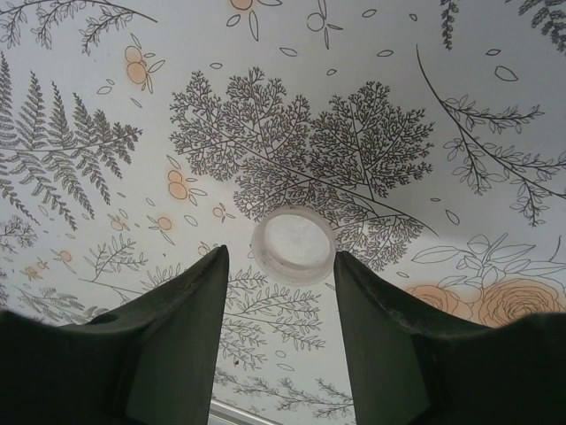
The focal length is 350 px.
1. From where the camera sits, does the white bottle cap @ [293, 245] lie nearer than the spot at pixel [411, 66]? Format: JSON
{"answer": false}
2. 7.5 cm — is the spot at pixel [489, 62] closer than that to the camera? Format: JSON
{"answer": false}
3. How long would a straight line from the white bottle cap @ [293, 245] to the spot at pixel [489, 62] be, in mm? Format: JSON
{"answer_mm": 113}
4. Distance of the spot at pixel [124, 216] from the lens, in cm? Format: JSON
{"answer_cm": 20}
